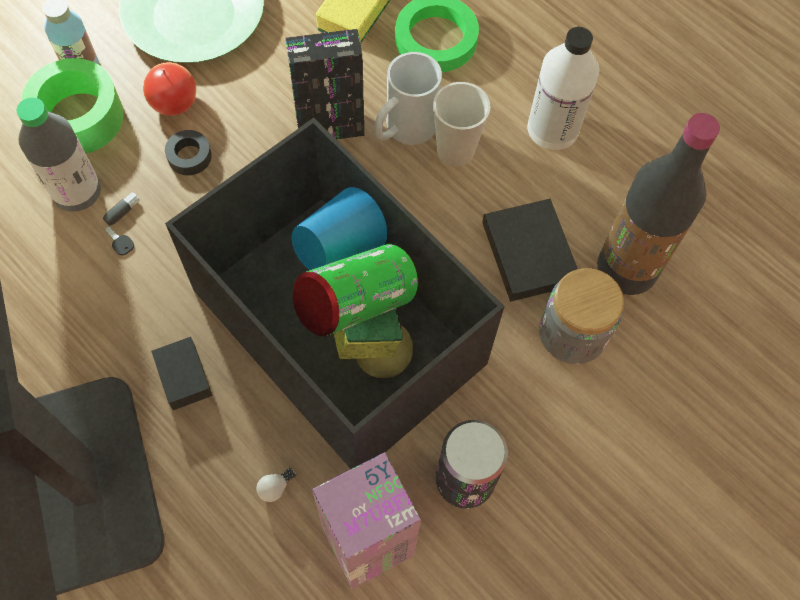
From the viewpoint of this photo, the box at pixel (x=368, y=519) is 33 inches away.
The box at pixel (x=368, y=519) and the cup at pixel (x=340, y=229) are 12 inches apart.
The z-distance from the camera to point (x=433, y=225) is 47 inches.
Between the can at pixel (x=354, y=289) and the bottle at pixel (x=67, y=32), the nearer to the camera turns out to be the can.
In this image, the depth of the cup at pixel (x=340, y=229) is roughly 40 inches.
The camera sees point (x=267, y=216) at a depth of 45 inches.
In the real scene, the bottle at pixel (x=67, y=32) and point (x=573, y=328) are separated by 28 inches, point to point.
